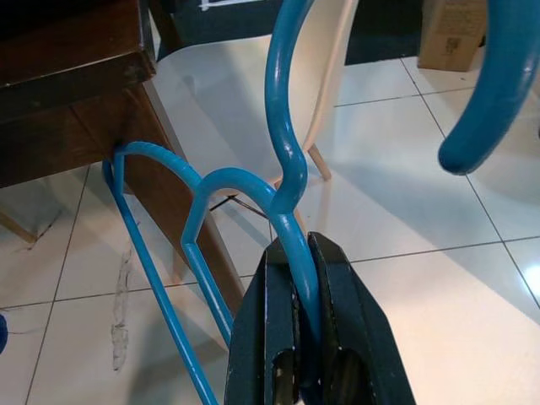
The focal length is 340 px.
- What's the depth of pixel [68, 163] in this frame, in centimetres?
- roughly 23.7 centimetres
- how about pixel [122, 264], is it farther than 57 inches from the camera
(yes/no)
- no
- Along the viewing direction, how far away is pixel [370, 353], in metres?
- roughly 0.065 metres
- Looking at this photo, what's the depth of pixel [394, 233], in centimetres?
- roughly 90.5 centimetres
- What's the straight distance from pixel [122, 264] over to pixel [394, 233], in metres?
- roughly 0.744 metres
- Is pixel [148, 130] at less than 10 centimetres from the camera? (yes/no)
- no
